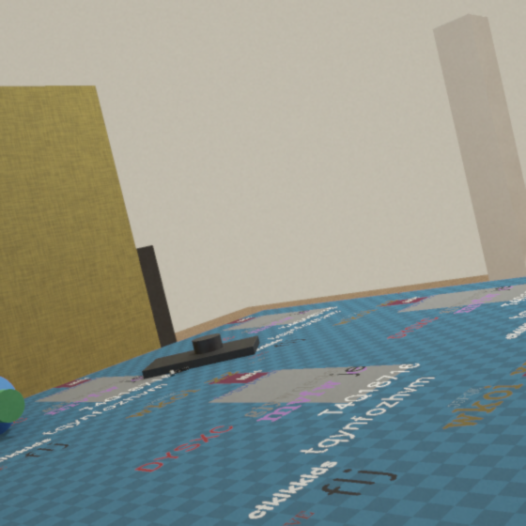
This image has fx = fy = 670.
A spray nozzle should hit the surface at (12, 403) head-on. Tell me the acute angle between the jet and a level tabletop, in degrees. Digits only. 0
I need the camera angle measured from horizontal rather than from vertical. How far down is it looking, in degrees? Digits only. 3
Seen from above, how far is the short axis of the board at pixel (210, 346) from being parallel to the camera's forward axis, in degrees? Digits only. 4
